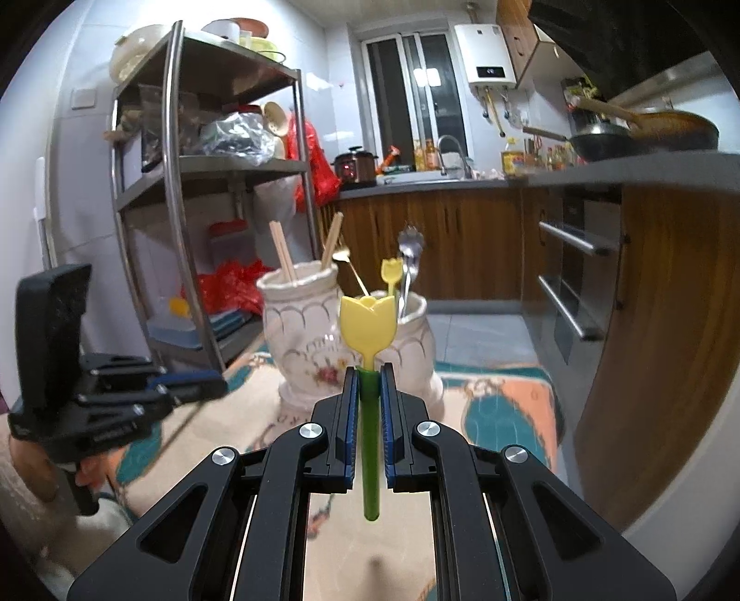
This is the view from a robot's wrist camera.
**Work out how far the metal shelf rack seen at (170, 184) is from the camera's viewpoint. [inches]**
16.9 inches

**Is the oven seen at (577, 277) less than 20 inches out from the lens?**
nope

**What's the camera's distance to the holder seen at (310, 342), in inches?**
10.0 inches

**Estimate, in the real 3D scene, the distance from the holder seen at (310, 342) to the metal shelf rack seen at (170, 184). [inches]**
18.7 inches

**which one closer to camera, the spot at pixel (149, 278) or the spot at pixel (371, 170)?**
the spot at pixel (149, 278)

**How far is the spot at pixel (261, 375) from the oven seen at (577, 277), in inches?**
31.9 inches

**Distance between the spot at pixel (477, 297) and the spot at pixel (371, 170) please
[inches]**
41.1 inches

